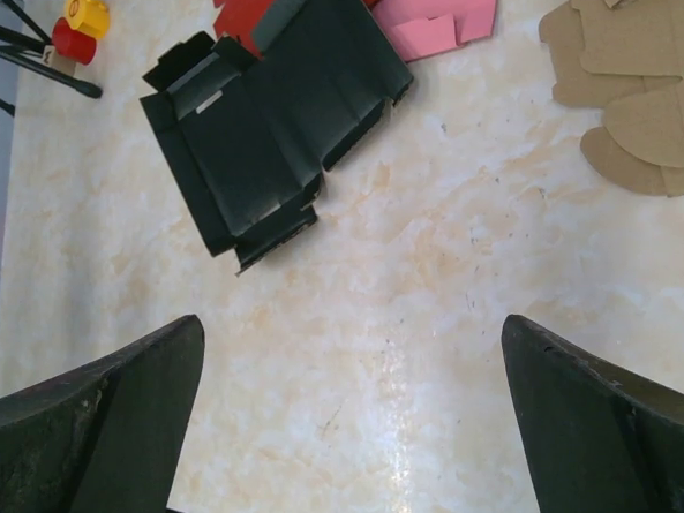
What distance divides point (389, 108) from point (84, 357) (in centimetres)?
46.7

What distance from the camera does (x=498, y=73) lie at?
0.320 m

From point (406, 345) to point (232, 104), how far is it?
0.262 m

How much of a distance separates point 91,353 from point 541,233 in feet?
1.705

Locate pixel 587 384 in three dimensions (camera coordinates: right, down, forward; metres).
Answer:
(0.046, 0.024, 0.091)

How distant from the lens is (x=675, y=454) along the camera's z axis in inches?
2.57

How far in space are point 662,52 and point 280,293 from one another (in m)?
0.309

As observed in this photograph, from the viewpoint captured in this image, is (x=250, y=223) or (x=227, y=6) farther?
(x=227, y=6)

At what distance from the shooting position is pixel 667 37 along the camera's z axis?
0.837 feet

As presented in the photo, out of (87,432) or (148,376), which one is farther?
(148,376)

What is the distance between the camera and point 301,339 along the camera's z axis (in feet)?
1.310

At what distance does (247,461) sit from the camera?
42.2 centimetres

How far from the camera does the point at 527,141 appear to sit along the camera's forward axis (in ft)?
0.998

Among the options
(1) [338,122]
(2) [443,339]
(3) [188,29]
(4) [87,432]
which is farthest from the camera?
(3) [188,29]

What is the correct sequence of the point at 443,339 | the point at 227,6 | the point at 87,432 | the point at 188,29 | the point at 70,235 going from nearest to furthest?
the point at 87,432, the point at 443,339, the point at 227,6, the point at 188,29, the point at 70,235

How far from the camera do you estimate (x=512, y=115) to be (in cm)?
31.1

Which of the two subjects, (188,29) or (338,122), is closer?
(338,122)

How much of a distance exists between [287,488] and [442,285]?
0.206 m

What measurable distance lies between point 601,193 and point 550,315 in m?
0.076

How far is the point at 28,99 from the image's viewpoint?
0.778 meters

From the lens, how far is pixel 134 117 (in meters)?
0.584

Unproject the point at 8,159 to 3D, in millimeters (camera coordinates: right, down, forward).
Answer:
(-542, -158, 831)

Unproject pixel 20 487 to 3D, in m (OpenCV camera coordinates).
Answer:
(-0.044, 0.031, 0.070)
